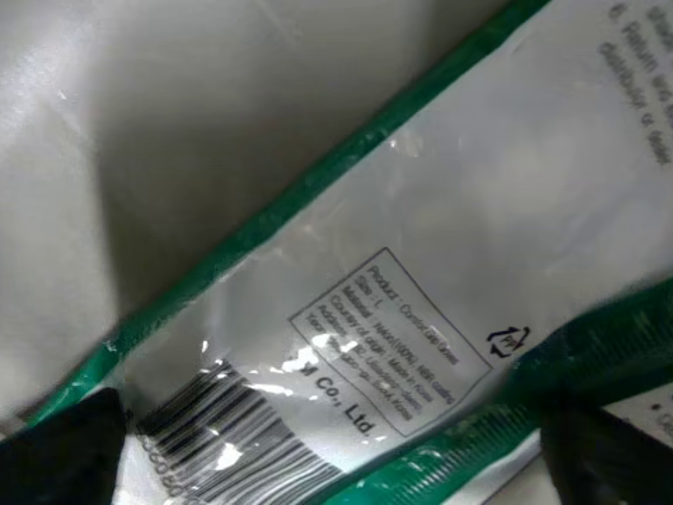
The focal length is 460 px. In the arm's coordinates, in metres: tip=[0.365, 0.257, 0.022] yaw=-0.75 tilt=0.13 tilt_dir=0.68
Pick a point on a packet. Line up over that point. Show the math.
Packet: pixel (558, 174)
Where the gripper would land: (325, 414)
Offset right in the image ≈ 0.035 m
Offset up in the image ≈ 0.052 m
Image right, in the arm's axes = (cos(yaw), sin(yaw)) = (cos(-0.75), sin(-0.75)) = (0.732, -0.682)
Image up, in the arm's axes = (-sin(yaw), cos(yaw)) = (0.682, 0.732)
Move = offset right · image right + offset up · image up = 0.035 · (0.732, -0.682) + 0.052 · (0.682, 0.732) = (0.061, 0.014) m
Goal = tip + move = (0.365, 0.257) + (0.061, 0.014) = (0.426, 0.271) m
Length of the move = √(0.061² + 0.014²) = 0.063 m
Lined up to begin with (within 0.02 m)? 0.063 ≥ 0.02, so no
